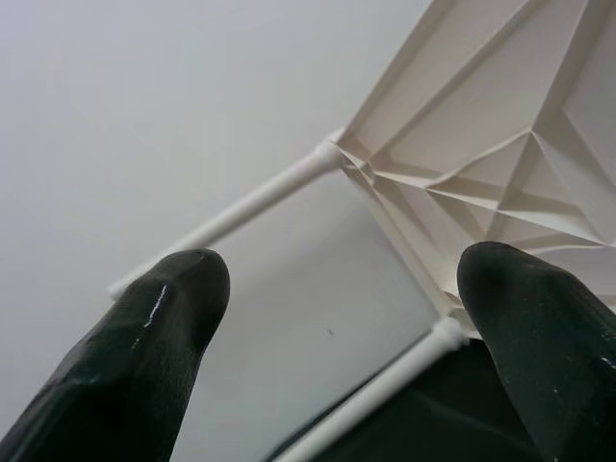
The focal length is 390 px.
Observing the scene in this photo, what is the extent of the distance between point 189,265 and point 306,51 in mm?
518

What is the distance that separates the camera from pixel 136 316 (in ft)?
0.215

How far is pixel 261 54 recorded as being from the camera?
535 mm

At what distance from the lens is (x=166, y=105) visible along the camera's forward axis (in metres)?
0.536

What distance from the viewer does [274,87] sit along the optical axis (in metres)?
0.536

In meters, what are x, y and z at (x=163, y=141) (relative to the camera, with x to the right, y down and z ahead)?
(-0.207, -0.123, 0.539)

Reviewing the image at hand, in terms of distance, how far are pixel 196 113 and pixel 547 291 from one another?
0.537 metres

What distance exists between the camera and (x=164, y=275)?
75mm

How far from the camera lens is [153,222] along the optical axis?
1.787 ft

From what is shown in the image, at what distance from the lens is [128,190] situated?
1.774 ft

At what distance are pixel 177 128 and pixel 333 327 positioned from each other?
40.0cm

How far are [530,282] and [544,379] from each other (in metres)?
0.018

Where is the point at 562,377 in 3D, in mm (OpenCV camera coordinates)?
(43, 25, 67)

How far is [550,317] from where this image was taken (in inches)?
2.76

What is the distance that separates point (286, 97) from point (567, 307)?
20.21 inches

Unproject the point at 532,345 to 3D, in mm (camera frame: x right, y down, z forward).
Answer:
(42, 22, 75)

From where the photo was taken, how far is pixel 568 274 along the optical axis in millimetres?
75

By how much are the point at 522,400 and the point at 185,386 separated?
0.222 ft
